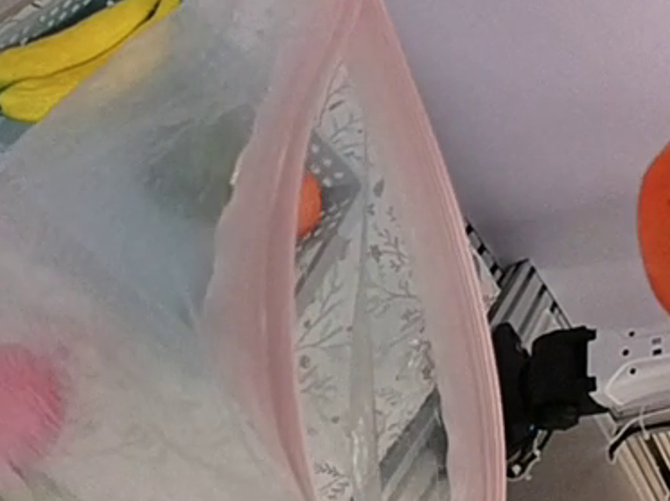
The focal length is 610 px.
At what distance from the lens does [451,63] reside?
0.675 m

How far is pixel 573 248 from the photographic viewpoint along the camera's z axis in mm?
722

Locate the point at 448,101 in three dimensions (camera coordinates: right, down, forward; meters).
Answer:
(0.134, -0.176, 0.704)

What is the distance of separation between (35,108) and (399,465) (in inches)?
16.43

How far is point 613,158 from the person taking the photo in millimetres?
633

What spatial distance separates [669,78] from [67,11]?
57.1 centimetres

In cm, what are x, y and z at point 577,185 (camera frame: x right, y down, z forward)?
(28.2, -7.5, 67.3)

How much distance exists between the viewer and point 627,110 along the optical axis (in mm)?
594

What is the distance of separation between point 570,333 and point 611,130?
24.0 centimetres

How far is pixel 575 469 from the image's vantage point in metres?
0.700

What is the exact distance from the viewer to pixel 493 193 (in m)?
0.738

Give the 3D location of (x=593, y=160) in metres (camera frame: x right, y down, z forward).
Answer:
(0.292, -0.101, 0.646)

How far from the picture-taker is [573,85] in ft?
2.012

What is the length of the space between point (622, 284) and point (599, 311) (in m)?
0.056

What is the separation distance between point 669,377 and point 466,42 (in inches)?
16.40

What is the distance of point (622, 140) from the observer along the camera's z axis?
0.615 metres

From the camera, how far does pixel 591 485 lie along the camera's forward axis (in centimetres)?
71.6
